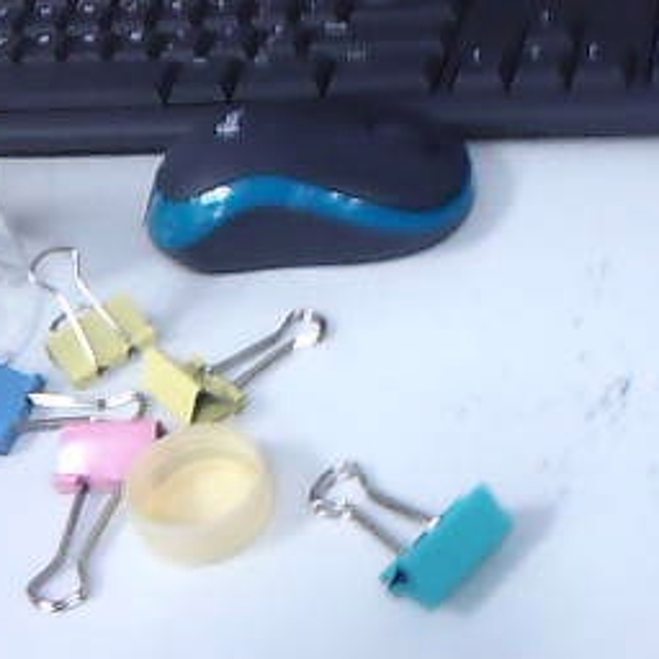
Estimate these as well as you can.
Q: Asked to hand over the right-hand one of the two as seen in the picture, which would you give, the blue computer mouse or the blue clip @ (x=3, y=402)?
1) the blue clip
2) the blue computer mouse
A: 2
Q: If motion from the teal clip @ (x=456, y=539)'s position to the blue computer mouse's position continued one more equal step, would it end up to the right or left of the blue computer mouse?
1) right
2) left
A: 2
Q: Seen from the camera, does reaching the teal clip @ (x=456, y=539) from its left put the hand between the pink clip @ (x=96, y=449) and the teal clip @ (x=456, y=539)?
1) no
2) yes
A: 2
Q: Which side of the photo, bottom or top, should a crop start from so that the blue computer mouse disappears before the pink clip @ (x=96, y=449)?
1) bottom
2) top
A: 2
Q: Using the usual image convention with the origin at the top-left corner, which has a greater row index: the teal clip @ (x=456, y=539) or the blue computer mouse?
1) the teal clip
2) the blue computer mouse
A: 1
